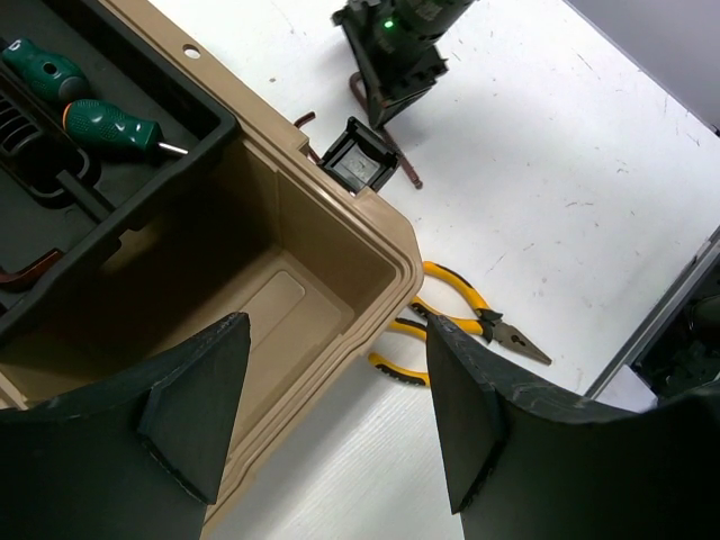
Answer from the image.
camera proximity point 98,232 vs the black latch seen at 358,163 ... Point 98,232
camera depth of point 57,239 ... 29.6 centimeters
distance camera to point 596,351 ... 46.1 centimeters
d(point 596,351, the black latch seen at 358,163) ... 32.6 centimeters
point 59,282 / point 545,159 distance ... 50.0 centimeters
point 59,282 camera depth ... 25.0 centimeters
camera depth of point 449,406 ... 11.4 centimeters
farther from viewpoint point 118,158 vs point 545,159 ... Point 545,159
